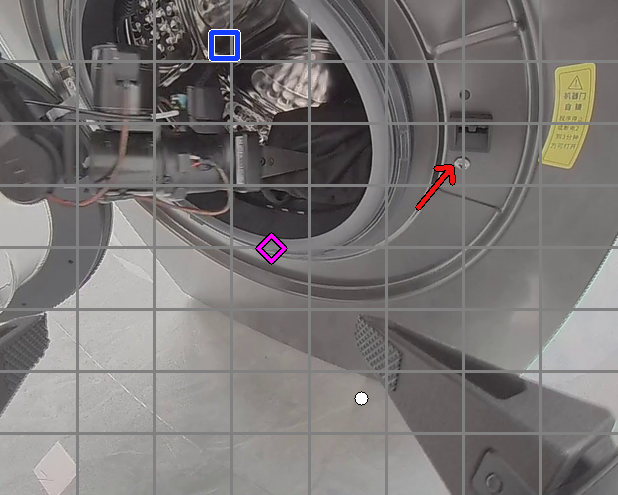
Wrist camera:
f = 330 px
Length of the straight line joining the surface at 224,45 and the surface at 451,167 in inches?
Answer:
18.8 in.
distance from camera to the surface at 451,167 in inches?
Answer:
7.5 in.
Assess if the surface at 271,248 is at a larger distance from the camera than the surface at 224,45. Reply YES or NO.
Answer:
NO.
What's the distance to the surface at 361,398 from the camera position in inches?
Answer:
21.4 in.
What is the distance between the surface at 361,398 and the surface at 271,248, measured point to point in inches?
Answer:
12.9 in.
